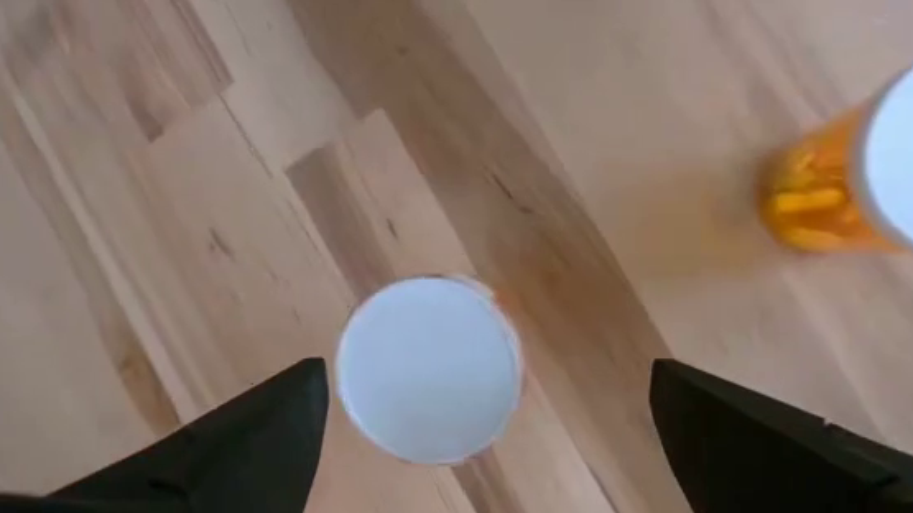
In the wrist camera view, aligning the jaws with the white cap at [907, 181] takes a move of 9 centimetres right and 4 centimetres up.
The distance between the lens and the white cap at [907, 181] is 11 centimetres.
